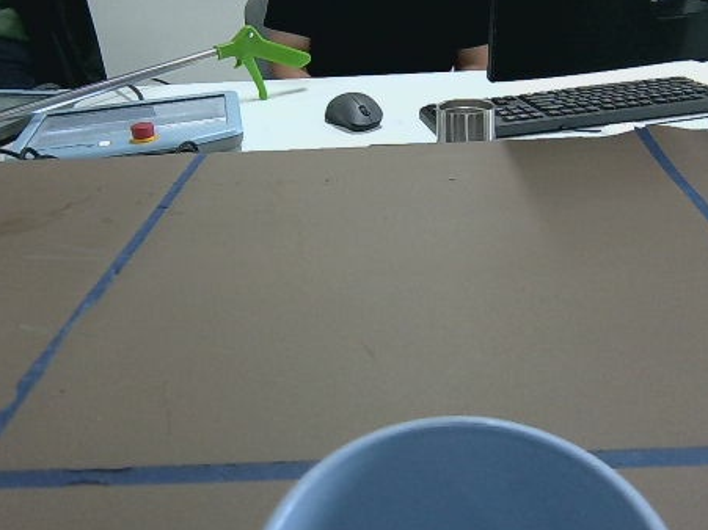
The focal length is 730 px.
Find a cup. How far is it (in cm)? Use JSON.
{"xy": [463, 119], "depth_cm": 69.1}
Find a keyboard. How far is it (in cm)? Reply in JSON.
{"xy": [672, 96], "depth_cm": 105.6}
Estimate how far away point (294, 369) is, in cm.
36.4
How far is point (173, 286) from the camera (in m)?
0.446
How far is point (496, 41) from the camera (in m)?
0.697
